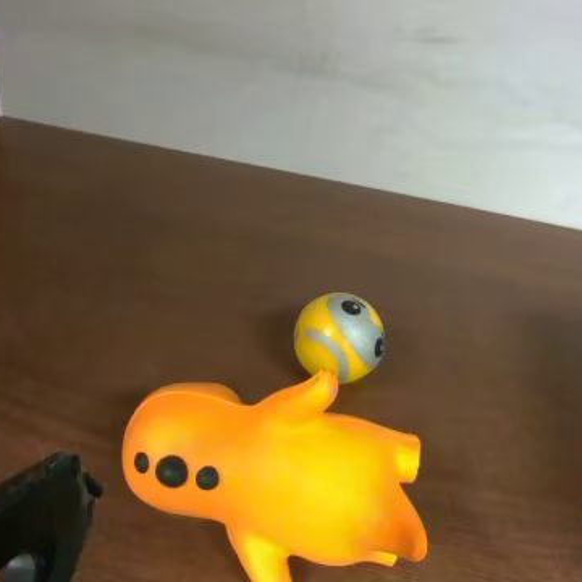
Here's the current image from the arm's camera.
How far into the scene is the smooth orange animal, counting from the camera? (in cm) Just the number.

21.3

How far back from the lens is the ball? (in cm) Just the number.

30.6

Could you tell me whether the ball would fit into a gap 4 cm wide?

no

